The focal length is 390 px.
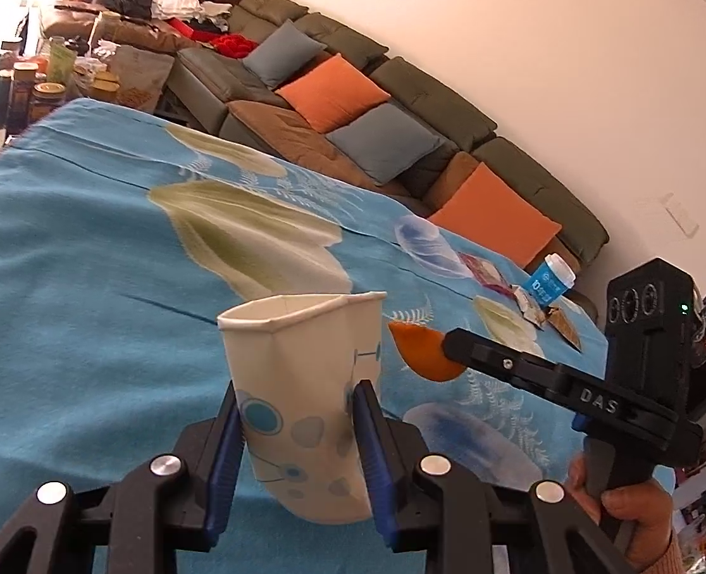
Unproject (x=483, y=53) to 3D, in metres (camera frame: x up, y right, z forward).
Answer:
(1.211, 0.722, 1.701)

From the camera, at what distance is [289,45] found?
1.867 metres

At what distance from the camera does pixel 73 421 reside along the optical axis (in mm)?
110

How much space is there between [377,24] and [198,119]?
1.277 m

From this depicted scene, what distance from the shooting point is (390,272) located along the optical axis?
33.9 centimetres

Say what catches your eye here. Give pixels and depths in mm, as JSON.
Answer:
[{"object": "peel", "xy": [421, 349], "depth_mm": 215}, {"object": "white paper cup", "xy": [303, 391], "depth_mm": 96}, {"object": "blue flowered tablecloth", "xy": [10, 340], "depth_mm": 112}, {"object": "small blue-and-white cup", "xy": [551, 280], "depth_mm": 515}, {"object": "green sofa", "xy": [434, 101], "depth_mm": 1724}]

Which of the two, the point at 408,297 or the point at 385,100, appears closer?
the point at 408,297

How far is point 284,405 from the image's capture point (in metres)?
0.095

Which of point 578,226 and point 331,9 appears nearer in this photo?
point 578,226

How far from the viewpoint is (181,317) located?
181mm

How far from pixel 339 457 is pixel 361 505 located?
0.92 inches

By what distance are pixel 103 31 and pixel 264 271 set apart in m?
1.672

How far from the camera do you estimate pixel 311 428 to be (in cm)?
9.8

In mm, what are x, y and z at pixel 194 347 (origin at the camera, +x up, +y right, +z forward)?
(-29, -75, 173)

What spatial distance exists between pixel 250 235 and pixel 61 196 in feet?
0.408

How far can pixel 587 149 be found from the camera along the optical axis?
4.929 ft

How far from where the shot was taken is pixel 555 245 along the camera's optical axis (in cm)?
138.9
